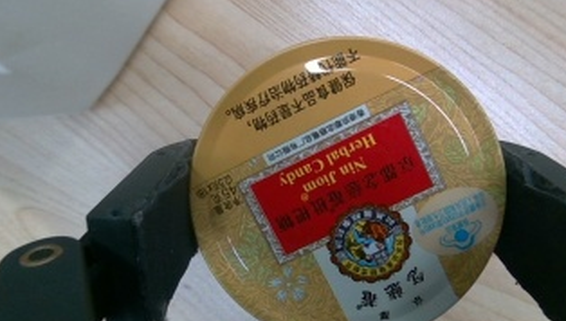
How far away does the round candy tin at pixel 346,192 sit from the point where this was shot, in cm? The camera is 8.0 cm from the round candy tin at pixel 346,192.
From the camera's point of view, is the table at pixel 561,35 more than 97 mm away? yes
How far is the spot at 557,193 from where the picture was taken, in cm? It's 6.9 cm away.
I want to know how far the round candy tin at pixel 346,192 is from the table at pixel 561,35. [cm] Around 13.0 cm.
